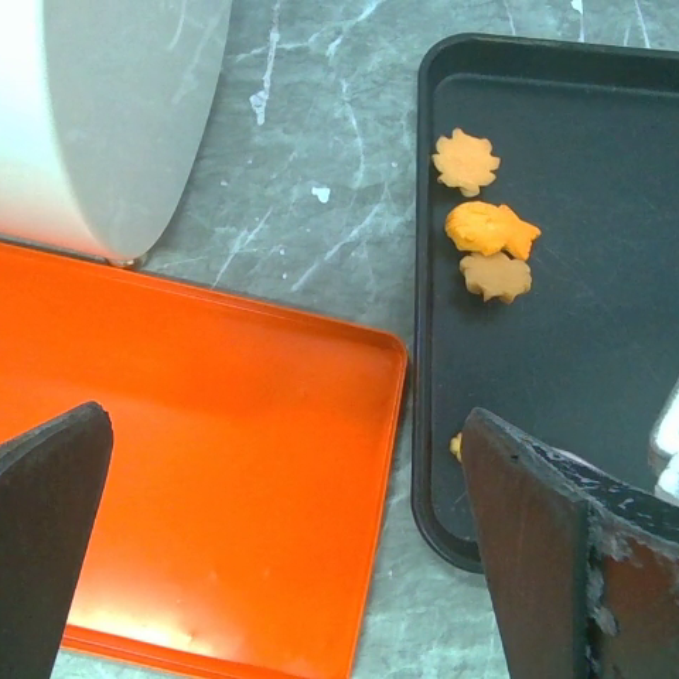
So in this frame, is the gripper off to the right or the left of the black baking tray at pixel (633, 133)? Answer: Left.
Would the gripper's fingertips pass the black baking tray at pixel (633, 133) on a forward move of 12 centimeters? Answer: No.
